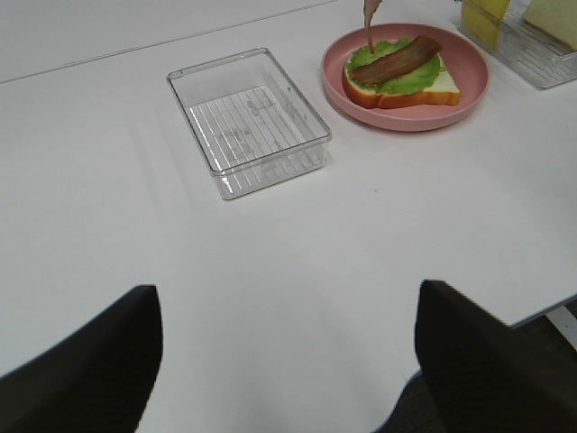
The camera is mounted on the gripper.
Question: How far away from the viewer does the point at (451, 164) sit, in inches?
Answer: Looks like 19.6 inches.

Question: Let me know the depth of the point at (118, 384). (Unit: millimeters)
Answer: Close to 93 millimeters.

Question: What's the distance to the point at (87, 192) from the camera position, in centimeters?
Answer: Around 48.8 centimeters.

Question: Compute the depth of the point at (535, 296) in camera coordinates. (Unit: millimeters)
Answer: Approximately 390 millimeters.

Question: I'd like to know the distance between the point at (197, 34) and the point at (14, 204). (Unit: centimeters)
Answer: approx 37.1 centimeters

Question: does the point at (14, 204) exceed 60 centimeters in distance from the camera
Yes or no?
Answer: no

